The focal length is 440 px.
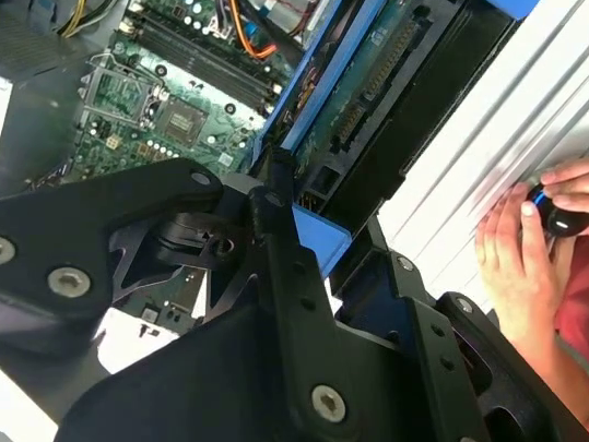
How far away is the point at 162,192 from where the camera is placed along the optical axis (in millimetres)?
96

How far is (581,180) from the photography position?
42.4cm

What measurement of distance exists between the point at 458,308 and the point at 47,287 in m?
0.096

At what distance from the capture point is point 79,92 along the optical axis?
1.320ft

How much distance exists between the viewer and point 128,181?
94 mm

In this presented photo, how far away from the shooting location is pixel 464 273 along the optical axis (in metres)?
0.547

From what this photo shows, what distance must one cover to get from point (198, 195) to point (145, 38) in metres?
0.352

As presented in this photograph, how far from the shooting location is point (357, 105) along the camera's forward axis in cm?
11.9

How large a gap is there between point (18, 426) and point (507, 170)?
0.504 meters

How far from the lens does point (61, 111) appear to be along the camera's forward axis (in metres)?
0.389

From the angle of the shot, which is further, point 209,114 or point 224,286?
point 209,114

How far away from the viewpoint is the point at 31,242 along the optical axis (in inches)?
2.72

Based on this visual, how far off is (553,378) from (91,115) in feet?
2.059

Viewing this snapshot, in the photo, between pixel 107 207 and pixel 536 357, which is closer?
pixel 107 207

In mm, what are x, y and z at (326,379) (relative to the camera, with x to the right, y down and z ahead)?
(5, 24, 67)

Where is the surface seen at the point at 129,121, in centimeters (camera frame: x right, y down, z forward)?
(-16.8, -10.1, 43.7)

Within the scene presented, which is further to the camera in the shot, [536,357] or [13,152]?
[536,357]

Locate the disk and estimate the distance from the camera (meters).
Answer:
(377, 98), 0.116 meters
